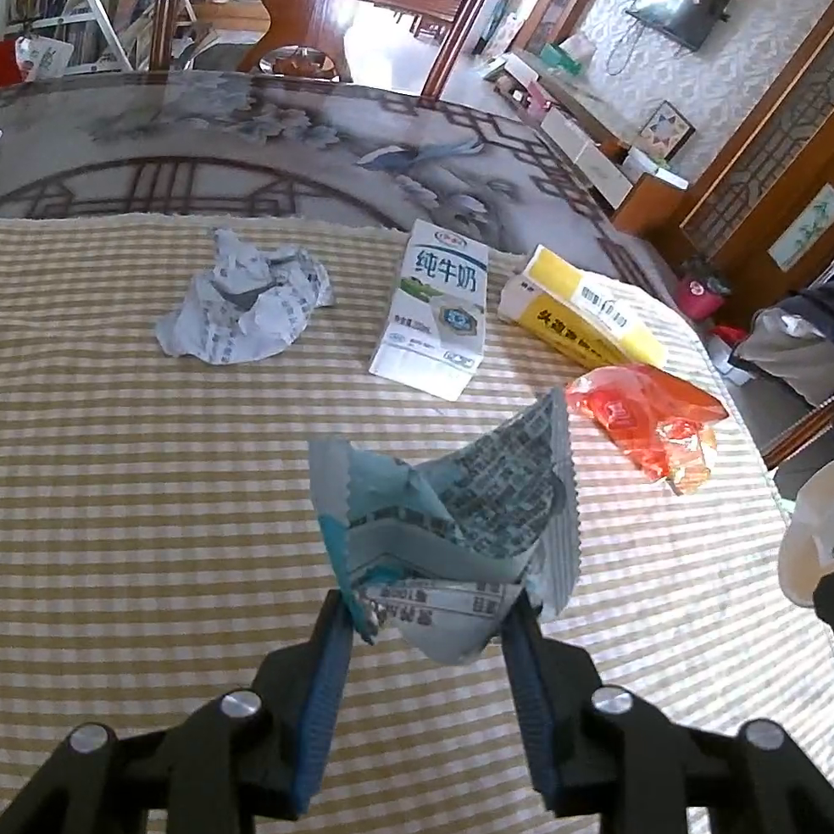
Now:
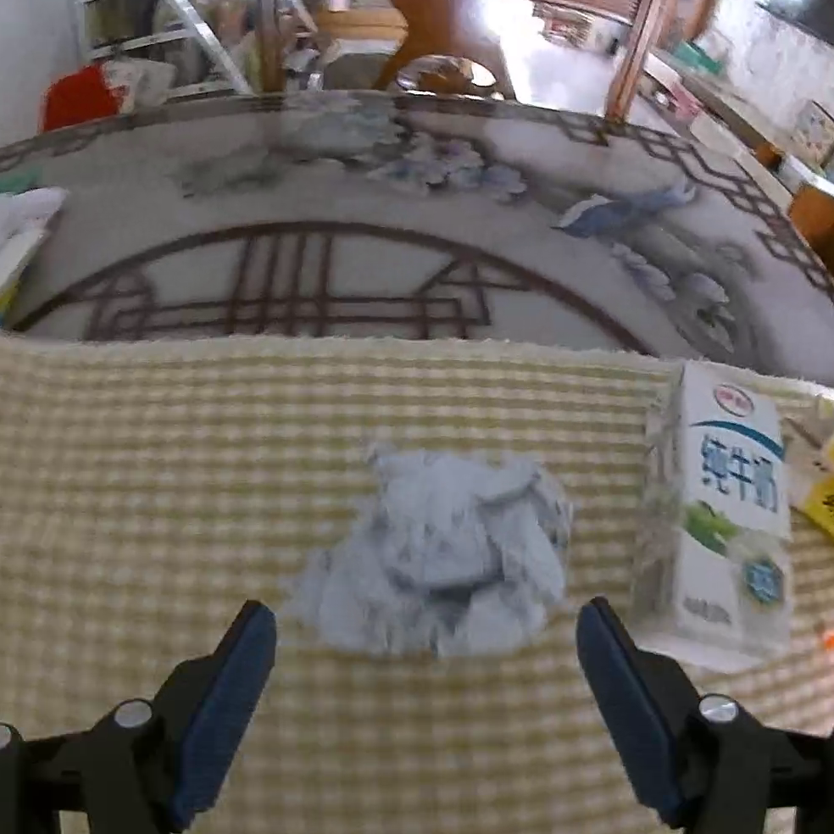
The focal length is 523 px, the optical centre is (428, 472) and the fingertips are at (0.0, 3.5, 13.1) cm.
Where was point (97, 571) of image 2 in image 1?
[32, 334]
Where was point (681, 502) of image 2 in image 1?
[398, 277]
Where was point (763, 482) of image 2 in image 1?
[465, 277]
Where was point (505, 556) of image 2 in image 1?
[280, 278]
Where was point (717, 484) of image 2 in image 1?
[426, 272]
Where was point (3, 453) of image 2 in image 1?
out of view
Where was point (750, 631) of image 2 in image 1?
[446, 340]
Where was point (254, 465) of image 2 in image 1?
[137, 279]
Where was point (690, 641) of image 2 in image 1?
[399, 342]
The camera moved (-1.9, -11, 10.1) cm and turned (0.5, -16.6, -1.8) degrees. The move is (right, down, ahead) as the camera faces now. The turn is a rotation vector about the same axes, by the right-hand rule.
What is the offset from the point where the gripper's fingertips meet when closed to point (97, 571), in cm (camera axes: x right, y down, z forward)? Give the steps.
Match in image 1: (32, 334)
Lens distortion: too large to triangulate
Depth ≈ 15.6 cm
Right of the camera ≈ -11.8 cm
Down from the camera ≈ 3.5 cm
From the fingertips = (right, down, depth) − fingertips = (-11.8, 3.5, 15.6) − (0.0, 3.5, 13.1) = (-11.8, 0.0, 2.5) cm
Would closing now pinch that exact spot? no
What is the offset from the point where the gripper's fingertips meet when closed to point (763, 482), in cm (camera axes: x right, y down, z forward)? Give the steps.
Match in image 1: (465, 277)
Lens distortion: too large to triangulate
Depth ≈ 16.5 cm
Right of the camera ≈ 12.4 cm
Down from the camera ≈ 0.4 cm
From the fingertips = (right, down, depth) − fingertips = (12.4, 0.4, 16.5) − (0.0, 3.5, 13.1) = (12.4, -3.1, 3.4) cm
Would closing now pinch that exact spot? no
